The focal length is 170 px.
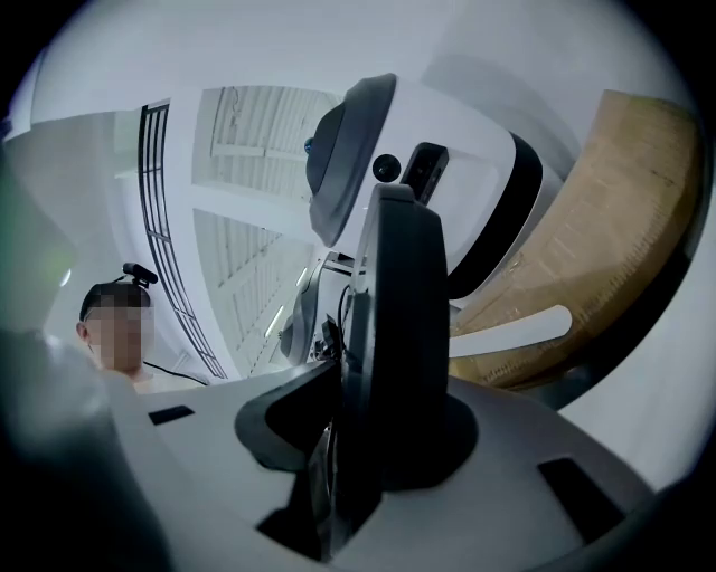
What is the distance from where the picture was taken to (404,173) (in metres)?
0.285

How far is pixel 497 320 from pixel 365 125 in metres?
0.407

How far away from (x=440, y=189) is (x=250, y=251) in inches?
135.63

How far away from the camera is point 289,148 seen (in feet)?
7.828

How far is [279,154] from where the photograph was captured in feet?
7.374

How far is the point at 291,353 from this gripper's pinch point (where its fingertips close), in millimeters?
670

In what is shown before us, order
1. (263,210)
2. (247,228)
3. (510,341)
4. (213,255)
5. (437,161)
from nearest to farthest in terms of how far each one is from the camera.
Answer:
1. (510,341)
2. (437,161)
3. (263,210)
4. (213,255)
5. (247,228)

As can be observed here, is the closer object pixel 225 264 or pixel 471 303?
pixel 471 303

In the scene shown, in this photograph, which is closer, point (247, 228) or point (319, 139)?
point (319, 139)

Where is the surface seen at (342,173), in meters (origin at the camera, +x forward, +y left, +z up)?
(0.301, 0.035, 0.217)

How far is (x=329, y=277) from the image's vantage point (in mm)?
736

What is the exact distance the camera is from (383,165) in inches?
11.21

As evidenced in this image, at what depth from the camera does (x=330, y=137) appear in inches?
10.64

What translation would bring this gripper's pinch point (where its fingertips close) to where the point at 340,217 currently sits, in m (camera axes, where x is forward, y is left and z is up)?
(0.247, 0.036, 0.196)

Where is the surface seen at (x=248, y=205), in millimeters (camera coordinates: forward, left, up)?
(1085, 847, 592)

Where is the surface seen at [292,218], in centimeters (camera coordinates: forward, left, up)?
(114.0, 49.3, 46.9)

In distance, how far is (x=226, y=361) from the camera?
9.507 ft

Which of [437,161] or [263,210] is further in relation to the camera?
[263,210]

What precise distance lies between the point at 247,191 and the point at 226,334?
8.625 feet

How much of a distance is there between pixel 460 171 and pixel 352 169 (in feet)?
0.703

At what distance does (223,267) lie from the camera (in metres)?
2.250

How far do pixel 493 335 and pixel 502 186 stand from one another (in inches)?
12.12

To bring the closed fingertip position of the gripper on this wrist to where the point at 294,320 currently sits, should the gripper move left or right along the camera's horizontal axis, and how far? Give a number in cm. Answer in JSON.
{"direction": "left", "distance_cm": 24.6}

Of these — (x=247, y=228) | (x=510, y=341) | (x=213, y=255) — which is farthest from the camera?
(x=247, y=228)

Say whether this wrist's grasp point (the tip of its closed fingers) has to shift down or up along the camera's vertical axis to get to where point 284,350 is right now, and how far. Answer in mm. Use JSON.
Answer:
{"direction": "down", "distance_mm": 239}

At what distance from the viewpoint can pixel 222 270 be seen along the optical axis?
2.241 metres

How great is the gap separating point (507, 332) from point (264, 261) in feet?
12.826
